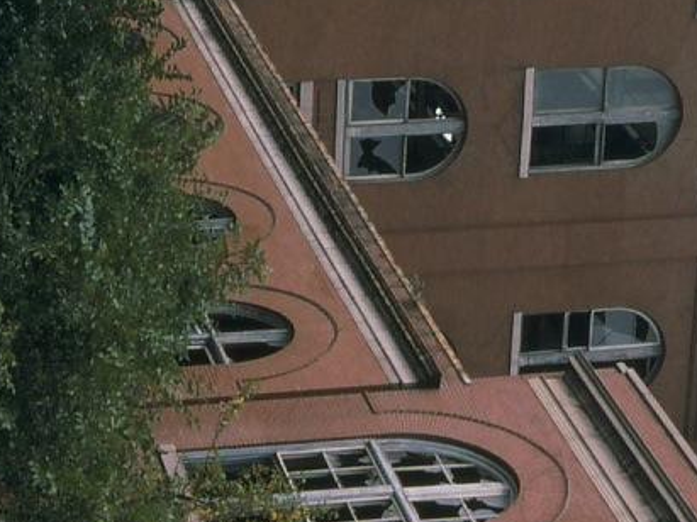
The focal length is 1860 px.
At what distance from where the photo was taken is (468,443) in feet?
72.8

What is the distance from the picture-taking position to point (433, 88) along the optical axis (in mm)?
31429

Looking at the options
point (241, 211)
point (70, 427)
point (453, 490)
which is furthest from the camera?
point (241, 211)

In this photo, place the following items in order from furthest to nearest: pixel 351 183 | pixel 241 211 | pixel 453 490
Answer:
pixel 351 183
pixel 241 211
pixel 453 490

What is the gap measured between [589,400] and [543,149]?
31.8ft

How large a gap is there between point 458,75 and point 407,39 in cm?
106

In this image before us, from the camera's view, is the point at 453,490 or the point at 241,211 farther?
the point at 241,211

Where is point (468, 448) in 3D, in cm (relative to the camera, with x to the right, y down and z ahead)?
(144, 224, 2222)

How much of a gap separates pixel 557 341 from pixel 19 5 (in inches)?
584

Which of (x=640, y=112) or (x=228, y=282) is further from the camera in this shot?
(x=640, y=112)

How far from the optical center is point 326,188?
26.9 m

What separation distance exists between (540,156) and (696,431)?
593 centimetres

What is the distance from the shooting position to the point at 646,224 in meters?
32.6

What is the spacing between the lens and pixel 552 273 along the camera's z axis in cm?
3280

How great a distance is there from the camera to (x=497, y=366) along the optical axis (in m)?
33.1

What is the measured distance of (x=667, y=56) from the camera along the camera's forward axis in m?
31.5

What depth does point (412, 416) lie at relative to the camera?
74.0ft

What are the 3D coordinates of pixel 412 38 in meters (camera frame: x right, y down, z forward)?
(1.07, -3.70, 30.91)

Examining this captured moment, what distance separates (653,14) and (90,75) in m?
14.0

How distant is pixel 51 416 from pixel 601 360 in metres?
18.4

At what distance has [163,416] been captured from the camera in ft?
72.7

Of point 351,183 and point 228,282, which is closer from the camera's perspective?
point 228,282

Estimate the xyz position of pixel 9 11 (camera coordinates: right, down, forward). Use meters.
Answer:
(-3.67, -2.72, 20.51)
